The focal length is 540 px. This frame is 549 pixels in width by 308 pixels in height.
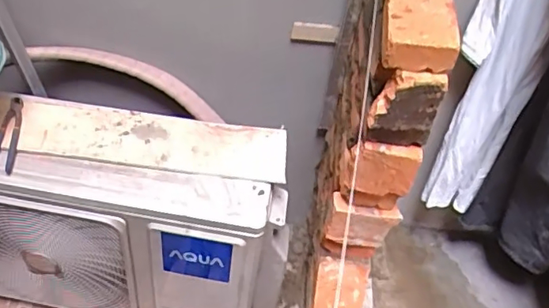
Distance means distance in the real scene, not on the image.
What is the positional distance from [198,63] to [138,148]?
38.0cm

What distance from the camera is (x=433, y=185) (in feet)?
4.83

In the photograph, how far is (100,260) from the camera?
1173mm

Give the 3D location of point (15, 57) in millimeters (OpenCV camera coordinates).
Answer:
(-571, -215, 1121)

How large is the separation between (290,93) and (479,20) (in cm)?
47.2

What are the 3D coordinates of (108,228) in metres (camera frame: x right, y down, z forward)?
(-0.342, 0.155, 1.071)

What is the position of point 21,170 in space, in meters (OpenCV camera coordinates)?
(-0.516, 0.033, 1.035)

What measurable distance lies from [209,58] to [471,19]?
605mm

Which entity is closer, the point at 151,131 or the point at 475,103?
the point at 151,131

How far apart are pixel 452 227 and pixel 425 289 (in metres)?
0.26

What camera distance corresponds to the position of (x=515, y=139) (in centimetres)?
135.2

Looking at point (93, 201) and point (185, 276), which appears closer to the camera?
point (93, 201)

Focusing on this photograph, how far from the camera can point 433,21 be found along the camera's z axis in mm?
885

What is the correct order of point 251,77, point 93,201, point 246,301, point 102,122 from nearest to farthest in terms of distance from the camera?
point 93,201
point 102,122
point 246,301
point 251,77

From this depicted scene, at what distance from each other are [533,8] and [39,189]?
107.0 cm

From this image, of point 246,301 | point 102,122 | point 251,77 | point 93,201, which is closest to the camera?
point 93,201

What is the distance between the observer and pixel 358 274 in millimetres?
1141

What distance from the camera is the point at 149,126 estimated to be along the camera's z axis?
3.842 ft

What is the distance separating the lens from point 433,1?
3.055 ft

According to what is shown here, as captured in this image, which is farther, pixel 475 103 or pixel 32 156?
pixel 475 103

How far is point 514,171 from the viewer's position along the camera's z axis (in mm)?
1382

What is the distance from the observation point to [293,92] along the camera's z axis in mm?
1481

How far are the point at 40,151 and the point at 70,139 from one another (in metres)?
0.07
